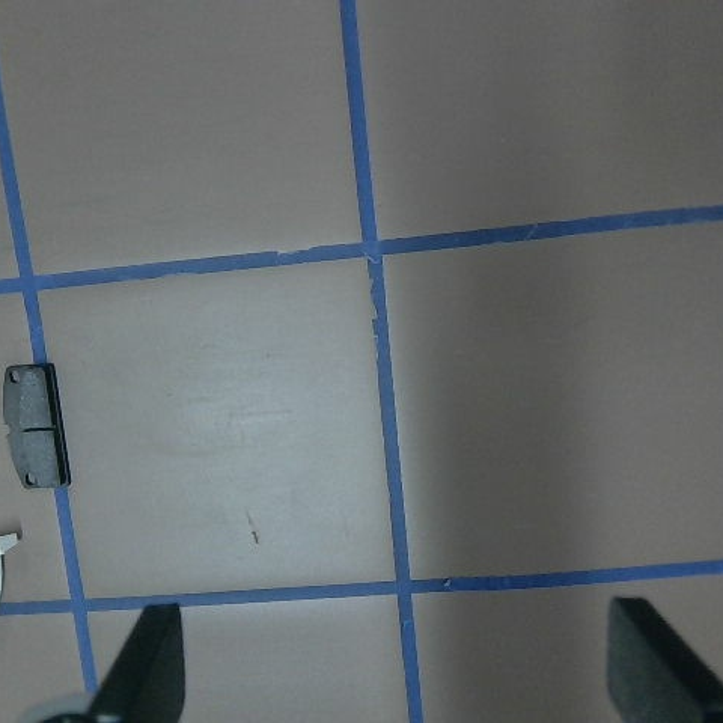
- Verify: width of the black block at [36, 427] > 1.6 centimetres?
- yes
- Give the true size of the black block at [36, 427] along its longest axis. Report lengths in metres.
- around 0.089 metres
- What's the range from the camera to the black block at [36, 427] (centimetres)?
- around 49.0 centimetres
